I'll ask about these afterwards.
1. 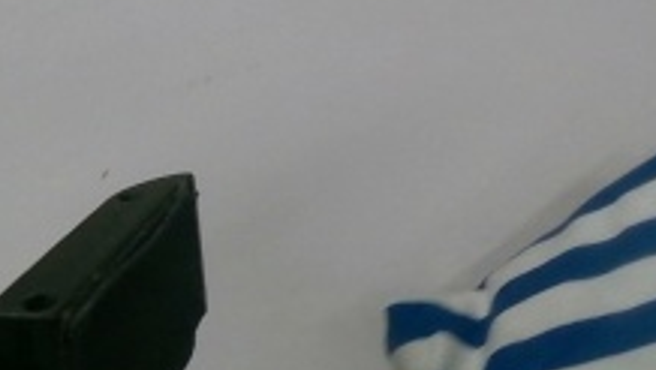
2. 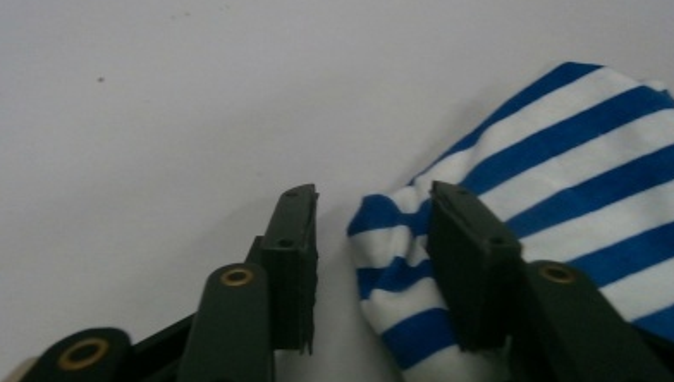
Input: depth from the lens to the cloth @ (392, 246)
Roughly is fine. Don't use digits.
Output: Nine centimetres.
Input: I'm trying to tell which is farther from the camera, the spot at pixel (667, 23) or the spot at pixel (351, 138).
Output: The spot at pixel (667, 23).
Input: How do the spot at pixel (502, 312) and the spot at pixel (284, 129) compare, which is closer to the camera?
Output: The spot at pixel (502, 312).
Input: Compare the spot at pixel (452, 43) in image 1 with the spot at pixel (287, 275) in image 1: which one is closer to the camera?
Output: The spot at pixel (287, 275) in image 1.
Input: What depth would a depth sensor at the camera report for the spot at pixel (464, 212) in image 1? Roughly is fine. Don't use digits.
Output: Nineteen centimetres.
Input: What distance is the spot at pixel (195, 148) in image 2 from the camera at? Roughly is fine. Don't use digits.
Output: Thirteen centimetres.
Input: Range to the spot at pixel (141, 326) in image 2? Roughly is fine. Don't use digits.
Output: Ten centimetres.
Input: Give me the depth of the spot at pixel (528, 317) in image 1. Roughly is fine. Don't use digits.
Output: Seventeen centimetres.
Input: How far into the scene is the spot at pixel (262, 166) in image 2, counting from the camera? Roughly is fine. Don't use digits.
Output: Thirteen centimetres.
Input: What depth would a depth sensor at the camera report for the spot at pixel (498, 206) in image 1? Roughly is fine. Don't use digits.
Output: Nineteen centimetres.
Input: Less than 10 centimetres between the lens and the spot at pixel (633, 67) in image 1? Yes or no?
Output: No.
